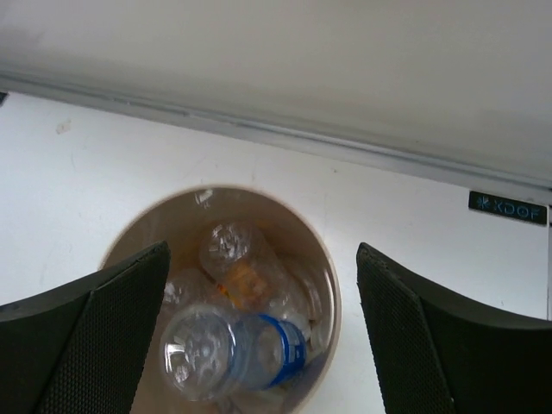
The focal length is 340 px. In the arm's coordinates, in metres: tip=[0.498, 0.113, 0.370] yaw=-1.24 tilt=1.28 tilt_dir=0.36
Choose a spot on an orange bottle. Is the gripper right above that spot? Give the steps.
Orange bottle: at (237, 263)
Spot straight below the gripper: (290, 309)
Offset right in the image ≈ -0.045 m
Offset up in the image ≈ 0.035 m
Image right, in the arm's axes = (cos(yaw), sin(yaw)) = (cos(-1.24), sin(-1.24)) = (0.325, -0.946)
Image up, in the arm's axes = (-sin(yaw), cos(yaw)) = (0.946, 0.325)
Move = offset right × image right + offset up × image up = -0.045 × (0.325, -0.946) + 0.035 × (0.946, 0.325) = (0.018, 0.054) m
Goal = tip + move = (0.498, 0.113) + (0.018, 0.054) = (0.516, 0.167) m
Length of the move = √(0.018² + 0.054²) = 0.057 m
Lined up (within 0.02 m)? 0.057 ≥ 0.02, so no
